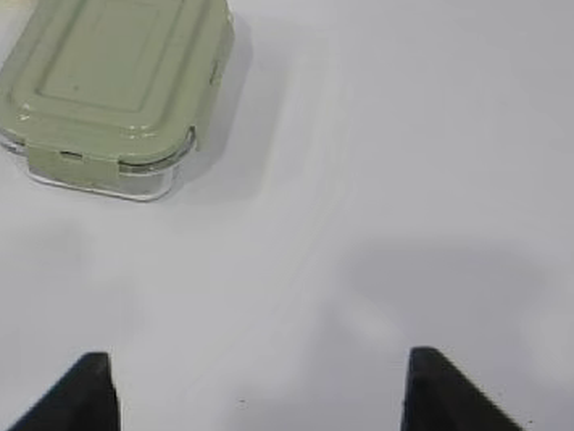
Give me the depth of the spot at <552, 268>. Reply in plain English.
Roughly 16.8 inches from the viewpoint.
Quick one: the spot at <471, 33> or the spot at <324, 289>, which is farther out from the camera? Reply in plain English.
The more distant is the spot at <471, 33>.
If I'm looking through this camera, how far away is the spot at <563, 225>? Reply in plain English.
About 17.5 inches from the camera.
The spot at <569, 49> vs the spot at <87, 10>: is the first one farther from the camera? Return a boolean.
True
please estimate depth for the spot at <197, 246>
Reply in plain English.
16.3 inches or so.
Find the real distance, not the image one, between the spot at <87, 10> and the spot at <569, 49>. Reply in plain English.
Approximately 12.3 inches.
